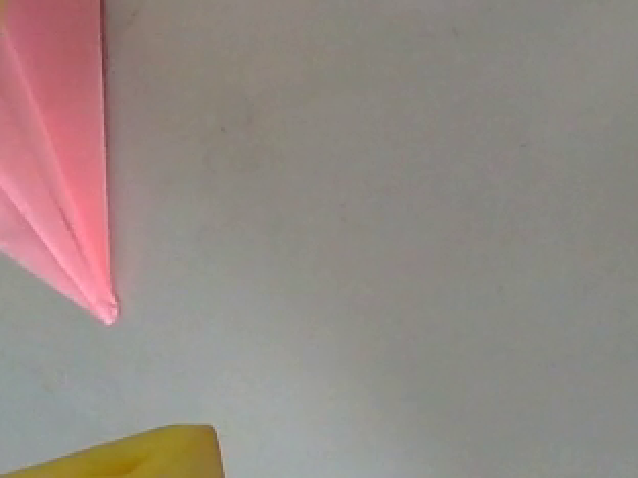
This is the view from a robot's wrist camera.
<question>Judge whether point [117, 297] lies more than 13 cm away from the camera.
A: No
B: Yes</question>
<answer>B: Yes</answer>
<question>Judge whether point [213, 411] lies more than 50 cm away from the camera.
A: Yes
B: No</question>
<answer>B: No</answer>
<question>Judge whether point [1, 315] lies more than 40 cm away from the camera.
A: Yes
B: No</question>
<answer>B: No</answer>
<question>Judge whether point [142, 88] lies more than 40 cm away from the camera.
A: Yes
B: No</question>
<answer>B: No</answer>
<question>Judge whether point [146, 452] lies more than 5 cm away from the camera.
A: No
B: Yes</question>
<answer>B: Yes</answer>
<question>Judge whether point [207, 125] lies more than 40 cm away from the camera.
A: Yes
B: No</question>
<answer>B: No</answer>
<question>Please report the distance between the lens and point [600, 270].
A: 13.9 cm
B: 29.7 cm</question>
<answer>A: 13.9 cm</answer>
